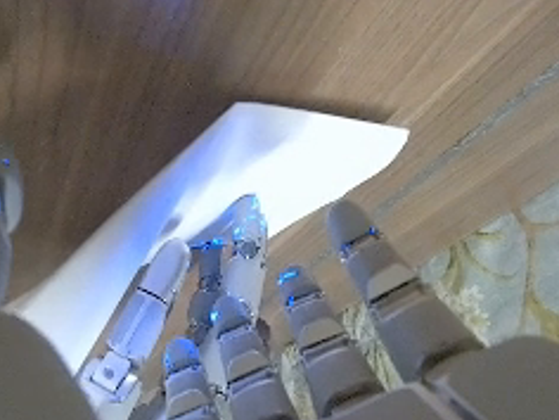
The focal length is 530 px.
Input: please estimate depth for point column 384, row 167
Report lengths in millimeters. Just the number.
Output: 347
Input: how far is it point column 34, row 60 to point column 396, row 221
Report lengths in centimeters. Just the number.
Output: 36
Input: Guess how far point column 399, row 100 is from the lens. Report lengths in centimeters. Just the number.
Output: 28
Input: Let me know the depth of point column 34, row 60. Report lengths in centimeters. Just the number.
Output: 16
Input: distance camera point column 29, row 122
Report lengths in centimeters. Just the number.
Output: 18
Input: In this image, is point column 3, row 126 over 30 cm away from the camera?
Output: no
